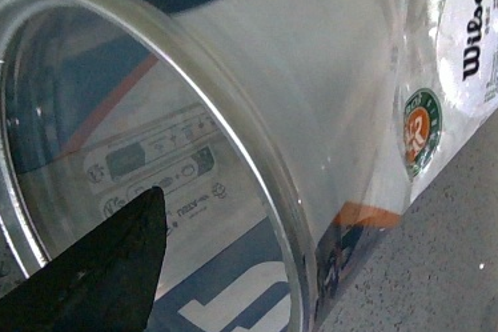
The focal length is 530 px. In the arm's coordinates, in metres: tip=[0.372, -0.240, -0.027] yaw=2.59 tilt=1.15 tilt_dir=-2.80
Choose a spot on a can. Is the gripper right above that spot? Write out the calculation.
Can: at (290, 84)
Spot straight below the gripper: (366, 212)
Gap right in the picture ≈ -0.028 m
Gap up in the picture ≈ 0.018 m
Picture right, in the arm's axes = (cos(yaw), sin(yaw)) = (cos(2.59), sin(2.59)) = (-0.852, 0.524)
Picture up, in the arm's axes = (-sin(yaw), cos(yaw)) = (-0.524, -0.852)
Move = gap right × picture right + gap up × picture up = -0.028 × (-0.852, 0.524) + 0.018 × (-0.524, -0.852) = (0.014, -0.030) m
Goal = tip + move = (0.372, -0.240) + (0.014, -0.030) = (0.386, -0.270) m
Length of the move = √(0.014² + (-0.030)²) = 0.033 m
Lined up (within 0.02 m)? 0.033 ≥ 0.02, so no
